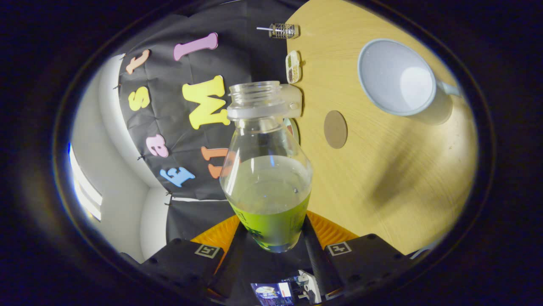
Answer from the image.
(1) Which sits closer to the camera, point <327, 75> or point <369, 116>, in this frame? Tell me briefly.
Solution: That's point <369, 116>.
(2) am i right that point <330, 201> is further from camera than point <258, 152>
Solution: Yes.
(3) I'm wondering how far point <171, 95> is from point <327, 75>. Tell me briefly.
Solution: Just about 34.9 inches.
